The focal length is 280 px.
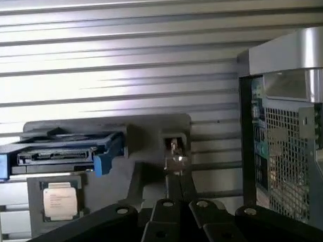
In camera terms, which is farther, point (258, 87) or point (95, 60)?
point (95, 60)

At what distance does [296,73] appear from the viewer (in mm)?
229

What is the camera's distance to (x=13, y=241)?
0.384m

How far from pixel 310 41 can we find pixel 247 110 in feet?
0.529

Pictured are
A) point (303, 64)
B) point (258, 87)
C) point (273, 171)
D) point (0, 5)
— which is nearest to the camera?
point (303, 64)

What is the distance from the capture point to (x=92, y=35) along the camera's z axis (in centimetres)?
35.9

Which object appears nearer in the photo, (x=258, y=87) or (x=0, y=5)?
(x=258, y=87)

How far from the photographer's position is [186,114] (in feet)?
1.218

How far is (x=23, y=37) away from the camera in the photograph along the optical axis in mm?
358

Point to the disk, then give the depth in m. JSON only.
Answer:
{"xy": [51, 158], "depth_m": 0.218}

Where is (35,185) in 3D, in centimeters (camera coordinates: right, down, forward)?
(-16.4, 8.5, 36.4)

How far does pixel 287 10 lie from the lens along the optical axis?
36.1 centimetres

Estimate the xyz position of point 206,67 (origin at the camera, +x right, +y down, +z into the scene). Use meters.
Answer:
(0.060, -0.071, 0.367)

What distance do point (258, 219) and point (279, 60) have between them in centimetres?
17.6

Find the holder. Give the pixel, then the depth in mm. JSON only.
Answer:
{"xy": [144, 128], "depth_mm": 368}

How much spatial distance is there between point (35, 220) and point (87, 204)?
7.2 centimetres

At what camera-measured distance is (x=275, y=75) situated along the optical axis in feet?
0.945

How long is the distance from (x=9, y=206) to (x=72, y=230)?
353mm

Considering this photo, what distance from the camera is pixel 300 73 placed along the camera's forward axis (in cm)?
22.2
